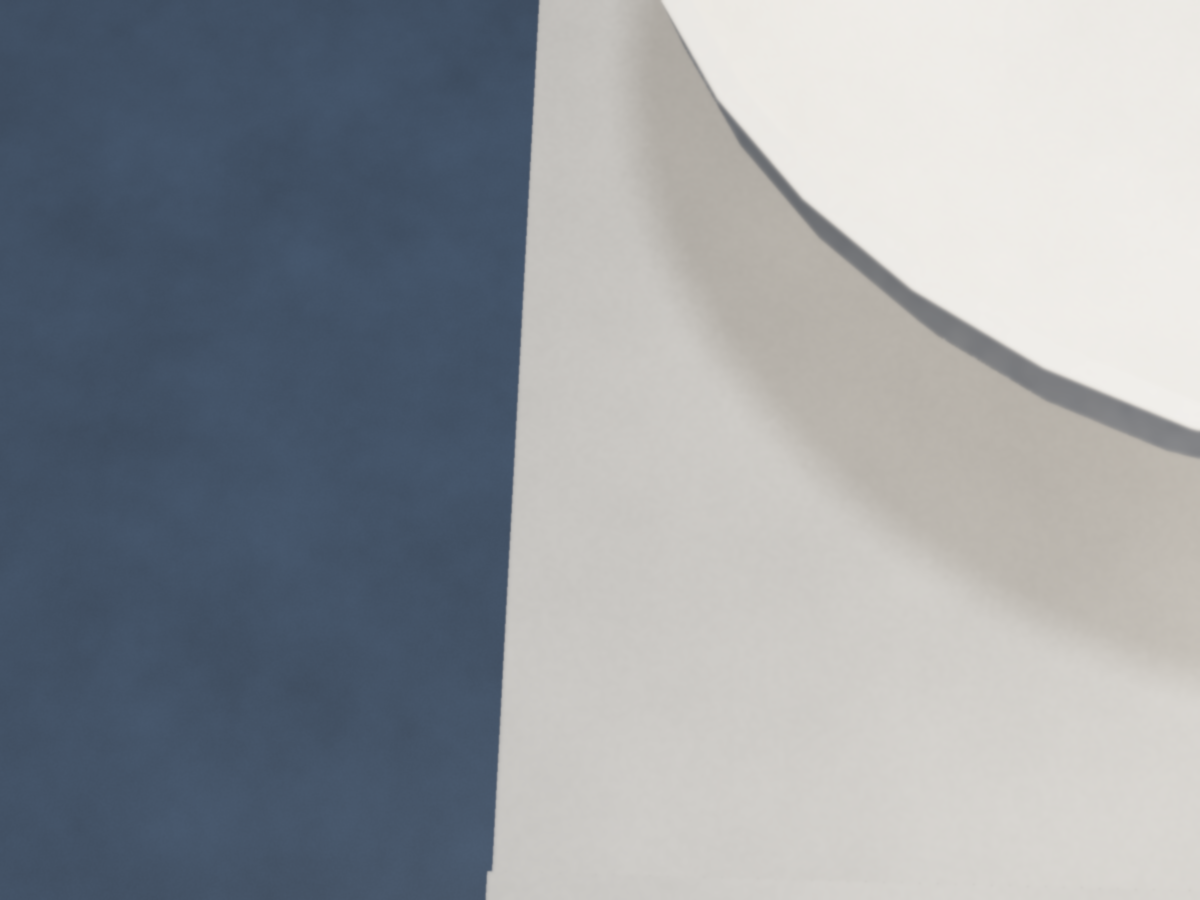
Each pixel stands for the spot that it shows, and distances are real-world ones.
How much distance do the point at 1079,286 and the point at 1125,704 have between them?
52 millimetres

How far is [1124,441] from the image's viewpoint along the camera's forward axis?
25.5 centimetres

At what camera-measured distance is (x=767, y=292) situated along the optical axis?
26.5 centimetres

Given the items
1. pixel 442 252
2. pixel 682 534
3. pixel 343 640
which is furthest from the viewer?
pixel 442 252

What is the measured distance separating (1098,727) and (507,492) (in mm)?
656

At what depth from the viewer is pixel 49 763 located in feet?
2.73

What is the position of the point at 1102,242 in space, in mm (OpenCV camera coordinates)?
(62, -26, 263)

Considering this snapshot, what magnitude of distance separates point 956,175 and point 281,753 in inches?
24.06

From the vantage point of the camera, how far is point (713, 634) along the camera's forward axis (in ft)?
0.80

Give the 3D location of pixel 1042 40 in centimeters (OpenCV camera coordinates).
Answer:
(5.8, -5.4, 27.8)

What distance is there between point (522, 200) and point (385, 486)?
0.15m

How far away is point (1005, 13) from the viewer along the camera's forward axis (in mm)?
281

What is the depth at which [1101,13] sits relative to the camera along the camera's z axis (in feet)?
0.92

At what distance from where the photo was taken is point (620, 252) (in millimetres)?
268

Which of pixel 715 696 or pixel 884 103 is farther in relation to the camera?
pixel 884 103

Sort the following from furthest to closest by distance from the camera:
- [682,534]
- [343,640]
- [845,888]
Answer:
1. [343,640]
2. [682,534]
3. [845,888]

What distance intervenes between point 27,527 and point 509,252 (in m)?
0.24

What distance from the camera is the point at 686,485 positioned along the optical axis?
25.2cm

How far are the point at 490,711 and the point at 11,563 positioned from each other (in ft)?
0.68

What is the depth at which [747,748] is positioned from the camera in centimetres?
23.7

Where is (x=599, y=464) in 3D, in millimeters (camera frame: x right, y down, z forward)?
(0, 2, 254)

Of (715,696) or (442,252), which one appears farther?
(442,252)
